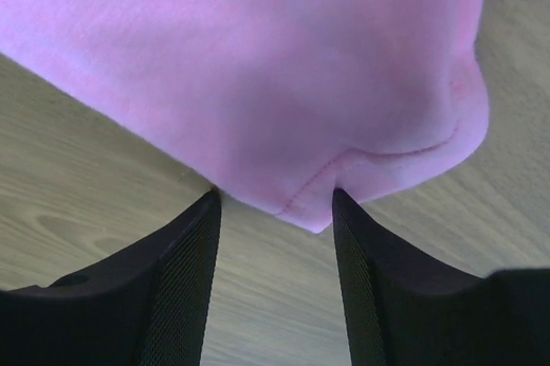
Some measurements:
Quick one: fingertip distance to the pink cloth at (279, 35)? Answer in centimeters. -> 7
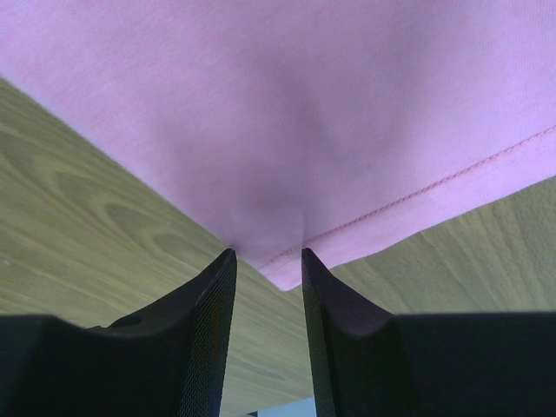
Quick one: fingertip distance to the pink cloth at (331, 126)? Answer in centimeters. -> 6
